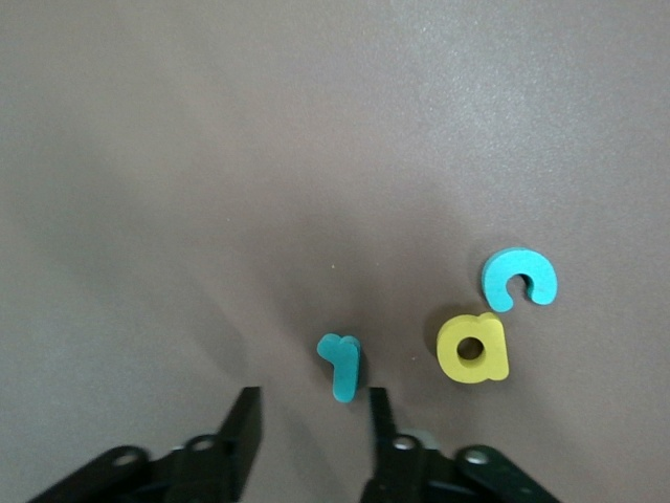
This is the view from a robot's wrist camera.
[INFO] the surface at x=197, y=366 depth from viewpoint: 0.18 m.
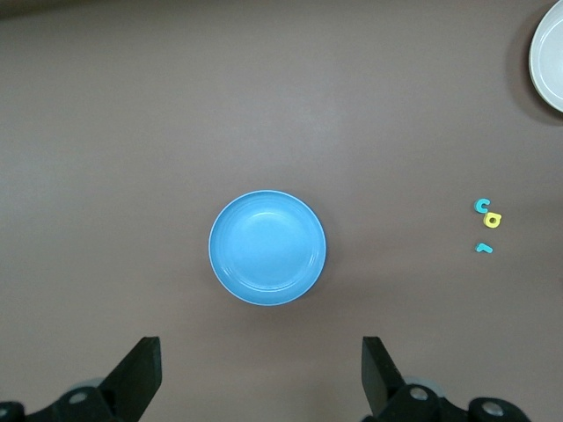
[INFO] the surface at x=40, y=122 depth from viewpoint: 0.59 m.
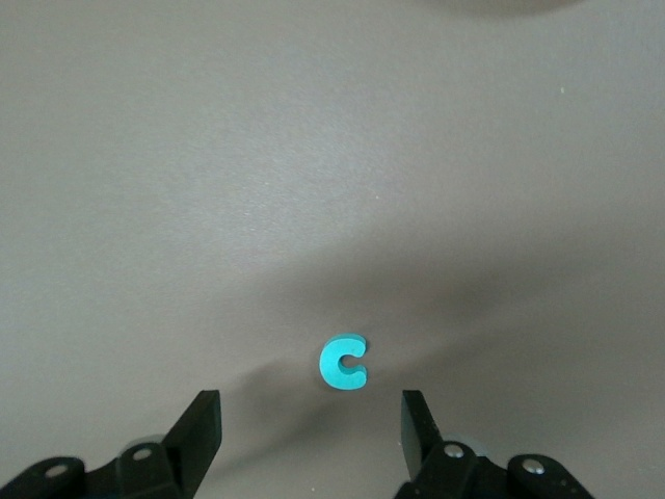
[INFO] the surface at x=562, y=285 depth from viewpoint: 0.18 m.
